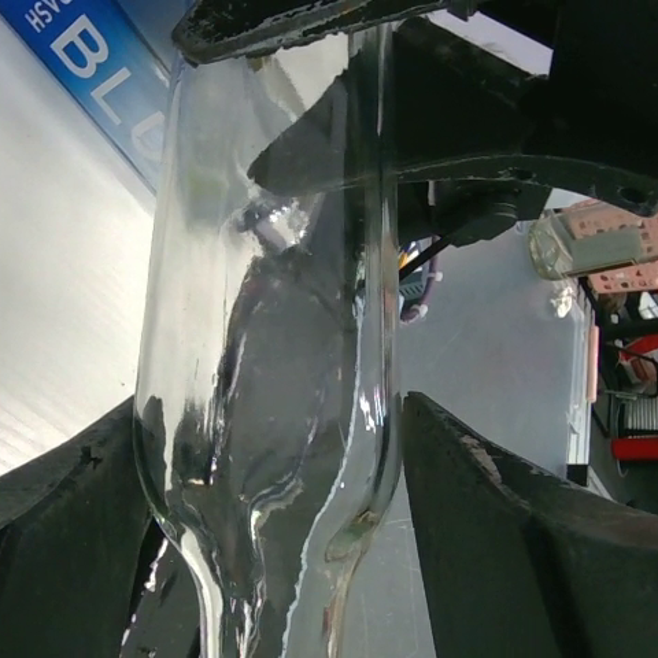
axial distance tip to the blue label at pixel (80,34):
18 centimeters
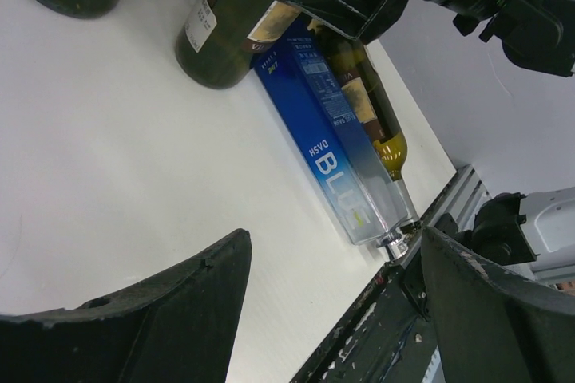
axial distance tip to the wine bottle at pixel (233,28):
23 centimeters
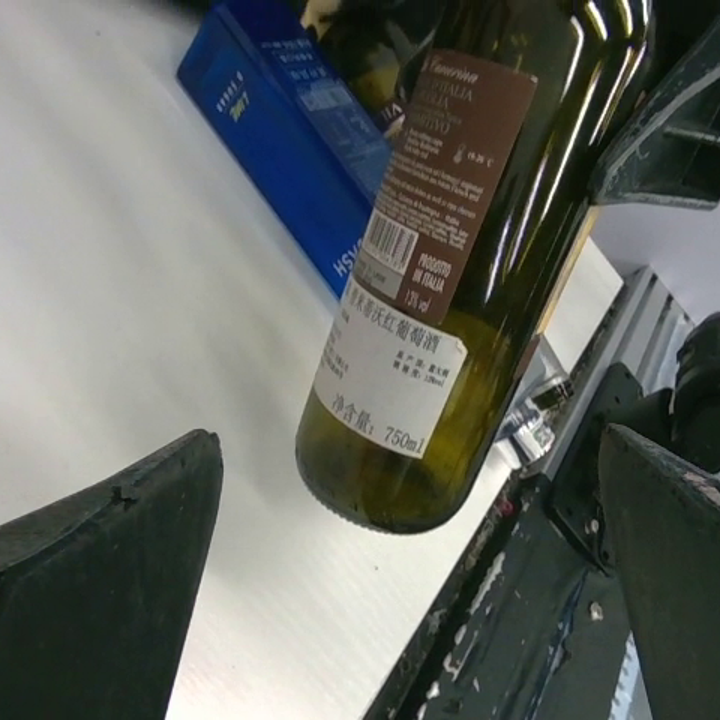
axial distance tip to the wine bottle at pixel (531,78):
10 centimeters
